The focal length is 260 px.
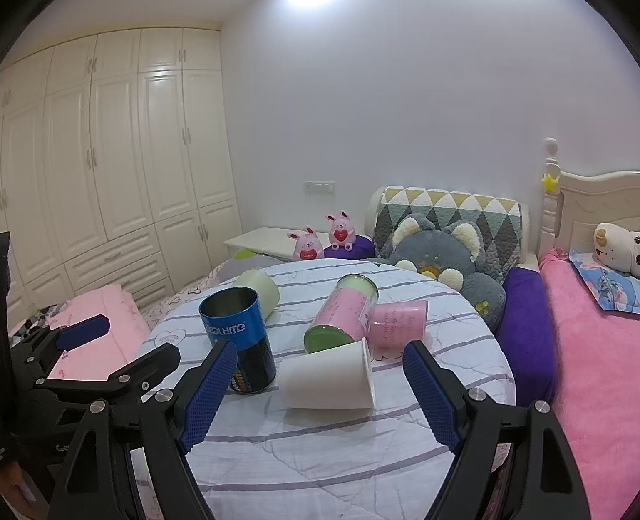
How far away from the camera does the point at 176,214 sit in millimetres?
1780

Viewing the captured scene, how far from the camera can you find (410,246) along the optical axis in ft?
3.15

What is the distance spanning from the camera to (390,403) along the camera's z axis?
0.759 ft

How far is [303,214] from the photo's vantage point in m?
1.75

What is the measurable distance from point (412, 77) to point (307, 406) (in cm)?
136.1

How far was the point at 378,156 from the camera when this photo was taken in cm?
126.1

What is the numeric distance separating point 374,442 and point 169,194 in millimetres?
2054

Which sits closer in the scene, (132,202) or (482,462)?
(482,462)

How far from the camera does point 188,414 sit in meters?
0.06

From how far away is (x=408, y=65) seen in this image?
94.4cm

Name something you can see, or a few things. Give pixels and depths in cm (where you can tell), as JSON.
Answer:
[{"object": "white cup", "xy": [330, 379], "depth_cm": 21.1}, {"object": "pale green cup", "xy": [259, 289]}, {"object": "pink cup", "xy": [400, 325], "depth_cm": 29.0}]

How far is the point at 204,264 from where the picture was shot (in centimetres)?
205.1

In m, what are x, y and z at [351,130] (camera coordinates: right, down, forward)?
(0.172, -0.727, 1.298)

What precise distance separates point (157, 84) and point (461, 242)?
2282mm

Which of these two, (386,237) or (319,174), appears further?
(319,174)

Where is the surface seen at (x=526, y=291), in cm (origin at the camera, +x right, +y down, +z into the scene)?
(64.6, 8.6, 60.7)

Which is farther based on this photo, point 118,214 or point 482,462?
point 118,214

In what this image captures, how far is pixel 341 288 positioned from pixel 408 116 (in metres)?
1.12
